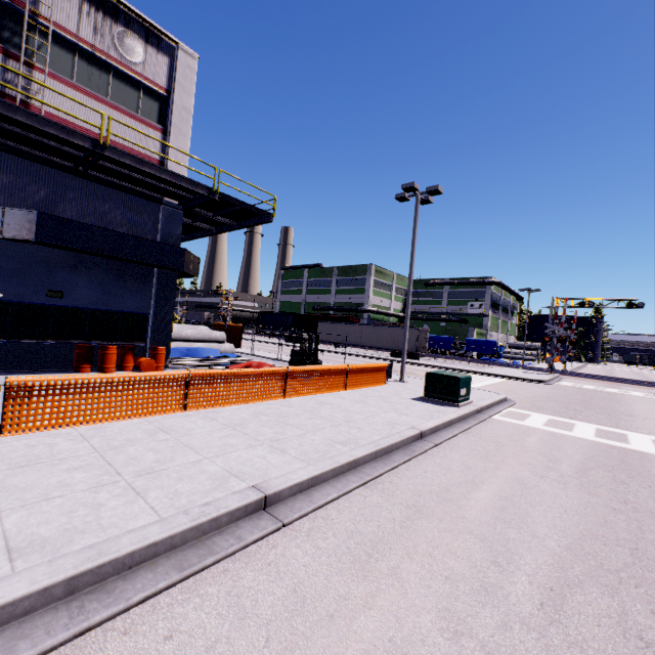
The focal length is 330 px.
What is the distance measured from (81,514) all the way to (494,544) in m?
5.10

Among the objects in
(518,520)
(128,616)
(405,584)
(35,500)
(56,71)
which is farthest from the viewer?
(56,71)

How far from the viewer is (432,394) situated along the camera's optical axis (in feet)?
41.0

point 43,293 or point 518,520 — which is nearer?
point 518,520

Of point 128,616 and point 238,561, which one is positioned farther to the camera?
point 238,561

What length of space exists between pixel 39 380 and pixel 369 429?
6849 mm

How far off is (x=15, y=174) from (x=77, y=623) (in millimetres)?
14707

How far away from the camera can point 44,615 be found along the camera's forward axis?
2.69m

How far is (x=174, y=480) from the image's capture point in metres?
4.71

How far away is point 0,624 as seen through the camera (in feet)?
8.37

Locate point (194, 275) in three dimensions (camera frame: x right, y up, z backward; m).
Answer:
(-6.60, 2.57, -16.31)

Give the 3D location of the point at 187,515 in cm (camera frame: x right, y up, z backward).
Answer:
(-165, -222, -387)

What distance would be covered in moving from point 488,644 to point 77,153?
16.0m

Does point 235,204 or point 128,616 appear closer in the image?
point 128,616

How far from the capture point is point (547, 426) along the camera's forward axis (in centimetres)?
1129

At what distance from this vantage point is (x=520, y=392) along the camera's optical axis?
19156mm

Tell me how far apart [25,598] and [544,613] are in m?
4.70

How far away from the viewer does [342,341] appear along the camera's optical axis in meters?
42.7

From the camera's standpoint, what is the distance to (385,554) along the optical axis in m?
3.94

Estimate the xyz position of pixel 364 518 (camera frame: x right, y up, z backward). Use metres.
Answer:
(0.53, -2.71, -4.66)

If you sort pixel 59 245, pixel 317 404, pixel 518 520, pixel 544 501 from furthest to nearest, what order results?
pixel 59 245, pixel 317 404, pixel 544 501, pixel 518 520

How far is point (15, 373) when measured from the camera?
1155 centimetres

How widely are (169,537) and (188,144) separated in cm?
1718
